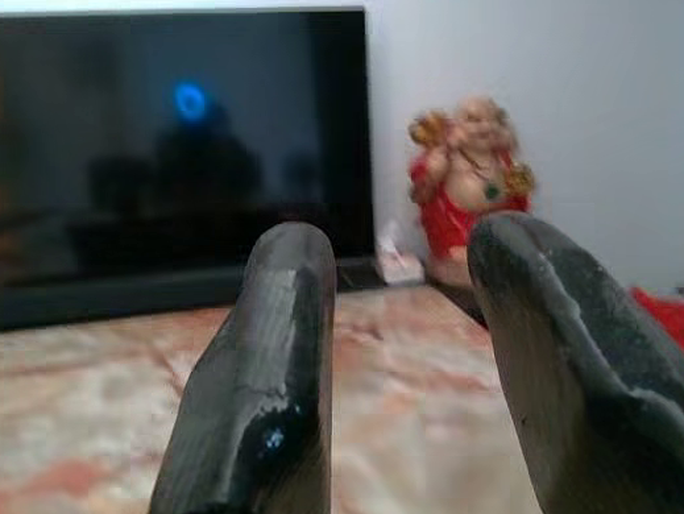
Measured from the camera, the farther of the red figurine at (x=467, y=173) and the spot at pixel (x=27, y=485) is the red figurine at (x=467, y=173).
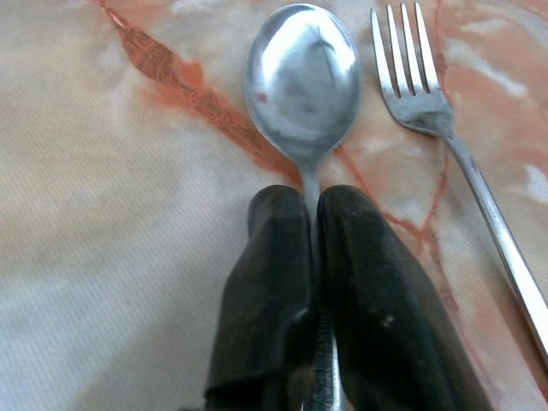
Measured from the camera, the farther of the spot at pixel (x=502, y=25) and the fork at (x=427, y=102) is the spot at pixel (x=502, y=25).
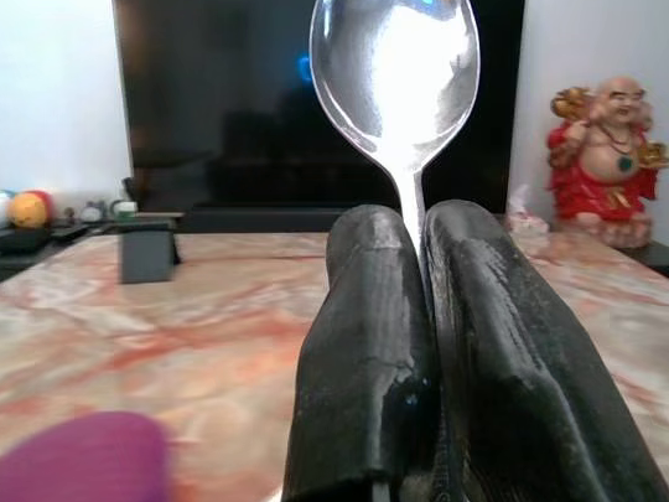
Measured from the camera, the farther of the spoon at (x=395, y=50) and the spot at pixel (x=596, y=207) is the spot at pixel (x=596, y=207).
